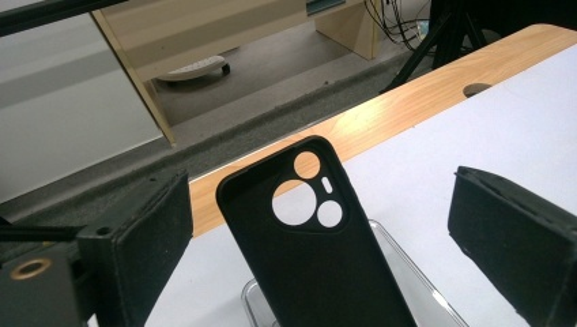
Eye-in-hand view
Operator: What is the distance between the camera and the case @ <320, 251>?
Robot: 18.9cm
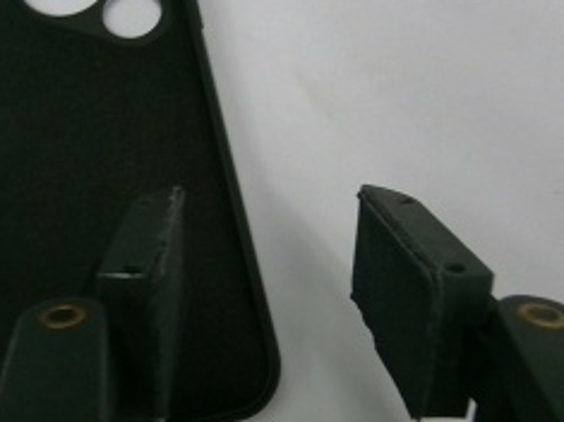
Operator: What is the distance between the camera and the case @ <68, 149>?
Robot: 13.6cm
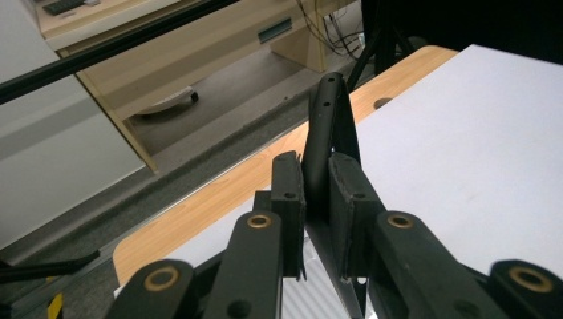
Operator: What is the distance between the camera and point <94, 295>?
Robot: 110.1cm
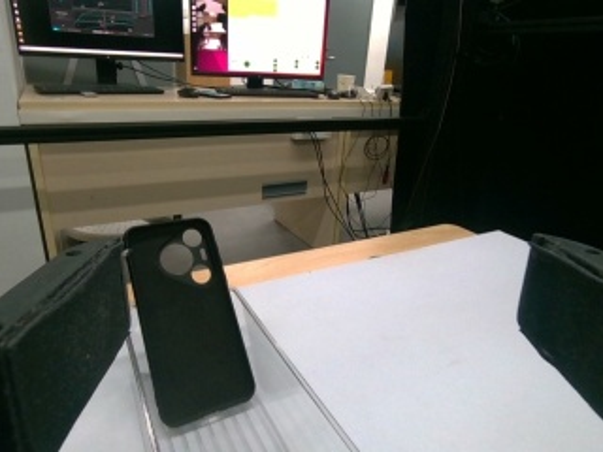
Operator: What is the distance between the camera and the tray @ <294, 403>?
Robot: 27.7cm
